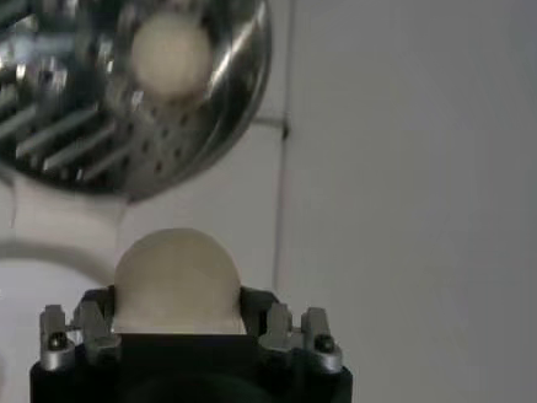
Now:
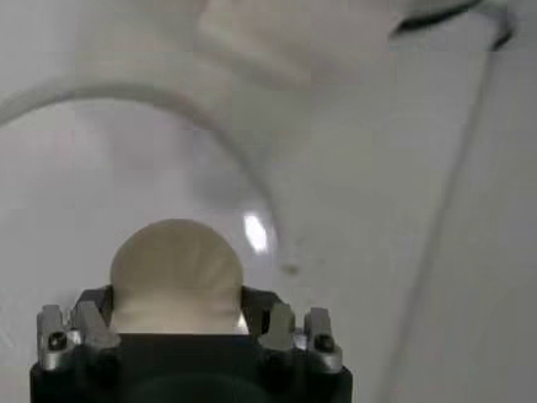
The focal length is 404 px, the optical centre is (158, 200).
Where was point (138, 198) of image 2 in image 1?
[16, 352]
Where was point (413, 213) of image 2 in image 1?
hidden
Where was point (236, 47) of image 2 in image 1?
[70, 223]
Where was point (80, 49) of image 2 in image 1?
out of view
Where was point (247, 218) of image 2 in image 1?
hidden
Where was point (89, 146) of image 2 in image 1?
out of view
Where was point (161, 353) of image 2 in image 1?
on the gripper
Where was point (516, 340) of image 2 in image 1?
hidden
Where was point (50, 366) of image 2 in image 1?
on the gripper
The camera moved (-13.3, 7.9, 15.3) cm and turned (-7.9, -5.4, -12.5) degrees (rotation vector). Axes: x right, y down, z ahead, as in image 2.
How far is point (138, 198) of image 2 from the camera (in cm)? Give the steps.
Match in image 1: (16, 352)
Lens distortion: small
Without the rotation = (16, 352) rotated by (7.9, 5.4, 12.5) degrees = (40, 260)
Parallax in x = 40 − 138 = -98 px
Pixels from centre = 40 − 158 = -118 px
Depth = (focal length × move right − pixels from centre × move ahead) ÷ parallax = (404 × (-13.3) − (-118) × 15.3) ÷ (-98) = (-5373.2 − (-1805.4)) ÷ (-98) = -3567.8 ÷ (-98) = 36.4 cm
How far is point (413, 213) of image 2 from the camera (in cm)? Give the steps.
Match in image 1: hidden, so can't triangulate
Depth by eye ≈ 42.6 cm
